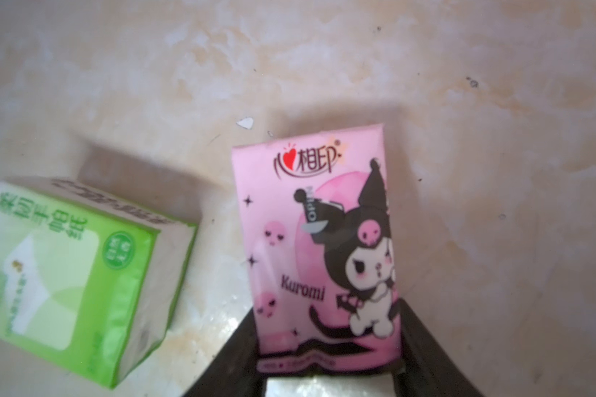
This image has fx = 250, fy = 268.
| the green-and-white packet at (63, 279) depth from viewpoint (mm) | 85 |
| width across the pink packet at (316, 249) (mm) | 43 |
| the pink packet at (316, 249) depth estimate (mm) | 71 |
